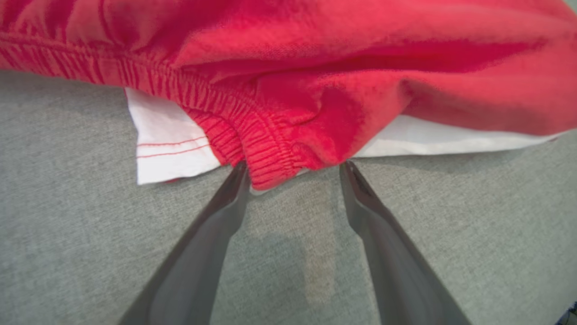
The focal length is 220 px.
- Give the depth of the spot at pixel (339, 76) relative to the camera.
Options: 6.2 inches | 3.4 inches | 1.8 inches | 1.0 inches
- 3.4 inches
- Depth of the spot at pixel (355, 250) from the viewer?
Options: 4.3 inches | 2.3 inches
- 4.3 inches
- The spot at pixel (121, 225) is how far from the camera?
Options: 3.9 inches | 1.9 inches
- 3.9 inches
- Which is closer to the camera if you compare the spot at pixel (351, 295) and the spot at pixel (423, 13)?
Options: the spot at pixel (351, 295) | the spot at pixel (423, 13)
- the spot at pixel (423, 13)
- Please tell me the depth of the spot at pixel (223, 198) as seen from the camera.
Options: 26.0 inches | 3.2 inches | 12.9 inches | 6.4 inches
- 3.2 inches
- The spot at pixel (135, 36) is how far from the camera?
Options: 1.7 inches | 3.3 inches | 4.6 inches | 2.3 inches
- 3.3 inches
